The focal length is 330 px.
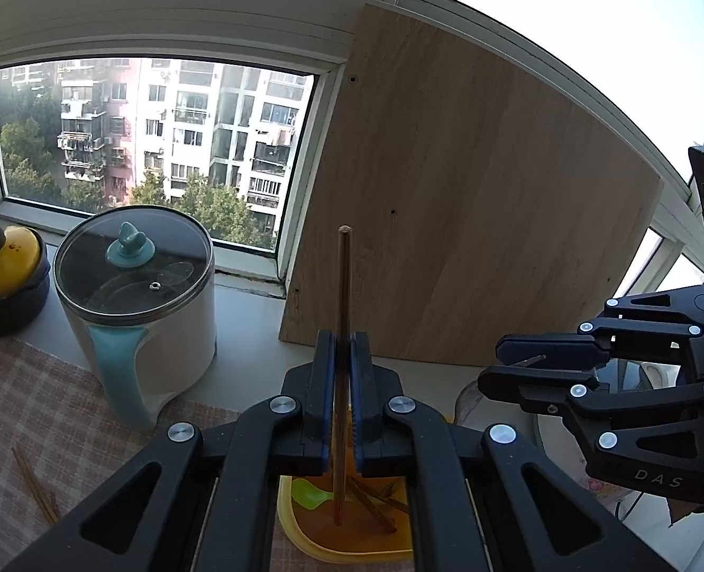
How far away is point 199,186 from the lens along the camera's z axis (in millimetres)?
428

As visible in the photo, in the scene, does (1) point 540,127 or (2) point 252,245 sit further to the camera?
(2) point 252,245

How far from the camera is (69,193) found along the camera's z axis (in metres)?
0.397

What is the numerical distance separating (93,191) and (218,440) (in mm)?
556

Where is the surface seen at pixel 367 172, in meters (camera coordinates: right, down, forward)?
(0.017, -0.114, 0.317)

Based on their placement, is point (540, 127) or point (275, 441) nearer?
point (275, 441)

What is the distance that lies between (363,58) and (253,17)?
0.125 meters

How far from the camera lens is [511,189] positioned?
33.7cm

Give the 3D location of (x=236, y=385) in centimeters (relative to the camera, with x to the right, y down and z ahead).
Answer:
(-13.5, 11.9, 35.5)

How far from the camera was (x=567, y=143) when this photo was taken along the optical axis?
0.307 m

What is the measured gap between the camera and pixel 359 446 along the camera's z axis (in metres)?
0.074

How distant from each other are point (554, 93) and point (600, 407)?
353 mm

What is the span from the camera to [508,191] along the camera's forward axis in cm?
33.8

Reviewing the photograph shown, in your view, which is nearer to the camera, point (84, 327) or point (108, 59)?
point (84, 327)

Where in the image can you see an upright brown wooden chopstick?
[341, 294]

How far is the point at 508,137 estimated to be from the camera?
30.3cm

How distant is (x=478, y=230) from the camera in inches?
14.26

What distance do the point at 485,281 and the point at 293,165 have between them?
298 mm
